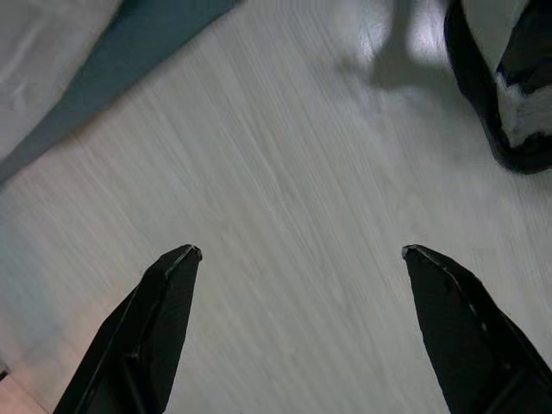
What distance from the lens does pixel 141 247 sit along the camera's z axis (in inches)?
26.61

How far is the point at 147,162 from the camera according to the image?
58.0cm

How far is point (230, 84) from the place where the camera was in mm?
470

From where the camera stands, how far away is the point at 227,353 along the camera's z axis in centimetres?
72.7

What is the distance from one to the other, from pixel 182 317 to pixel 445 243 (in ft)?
1.464

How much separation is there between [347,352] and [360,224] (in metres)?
0.246

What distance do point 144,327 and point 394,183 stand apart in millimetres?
423

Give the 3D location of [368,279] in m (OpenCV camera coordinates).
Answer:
(0.133, 0.108, 0.521)

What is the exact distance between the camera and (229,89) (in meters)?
0.472

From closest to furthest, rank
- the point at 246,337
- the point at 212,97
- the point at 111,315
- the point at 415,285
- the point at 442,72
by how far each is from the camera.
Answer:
the point at 111,315 < the point at 415,285 < the point at 442,72 < the point at 212,97 < the point at 246,337

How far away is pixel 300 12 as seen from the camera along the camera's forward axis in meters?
0.411

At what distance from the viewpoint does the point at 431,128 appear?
41.2 centimetres

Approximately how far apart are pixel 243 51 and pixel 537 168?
14.33 inches

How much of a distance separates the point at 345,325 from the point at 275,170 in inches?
11.00

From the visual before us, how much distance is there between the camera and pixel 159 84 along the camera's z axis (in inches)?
20.00

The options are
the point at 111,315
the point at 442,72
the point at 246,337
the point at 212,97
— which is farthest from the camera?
the point at 246,337

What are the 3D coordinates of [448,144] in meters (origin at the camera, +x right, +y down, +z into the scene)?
(0.200, -0.072, 0.413)

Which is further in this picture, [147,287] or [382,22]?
[382,22]

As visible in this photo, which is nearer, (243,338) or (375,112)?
(375,112)

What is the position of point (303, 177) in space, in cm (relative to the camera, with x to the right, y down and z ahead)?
(3.4, -4.0, 48.7)

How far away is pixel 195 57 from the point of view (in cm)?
46.9

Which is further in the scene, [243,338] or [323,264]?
[243,338]

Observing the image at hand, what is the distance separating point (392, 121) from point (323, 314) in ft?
1.073
